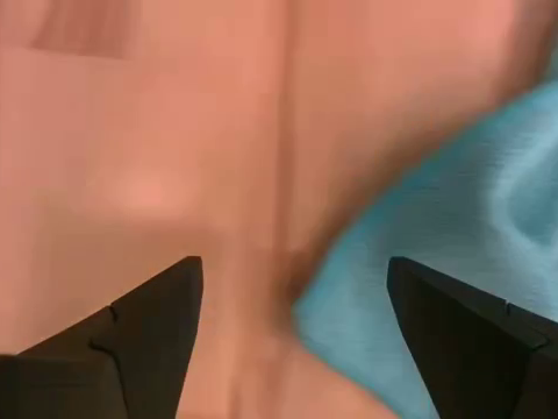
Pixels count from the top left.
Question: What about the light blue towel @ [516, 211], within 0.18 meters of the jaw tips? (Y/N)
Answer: Y.

